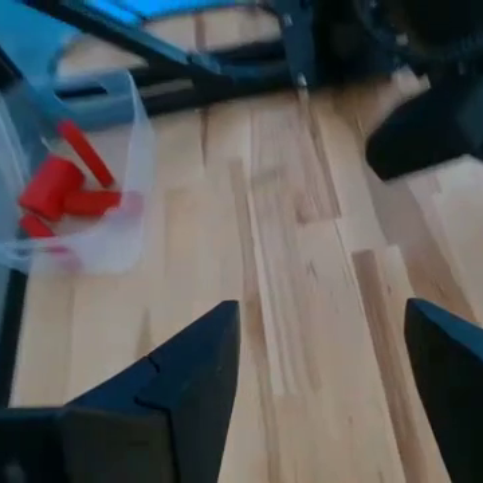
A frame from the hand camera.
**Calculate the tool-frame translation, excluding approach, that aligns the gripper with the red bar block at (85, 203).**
22.0 centimetres to the left; 6.3 centimetres down

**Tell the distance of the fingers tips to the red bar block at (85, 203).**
40.7 centimetres

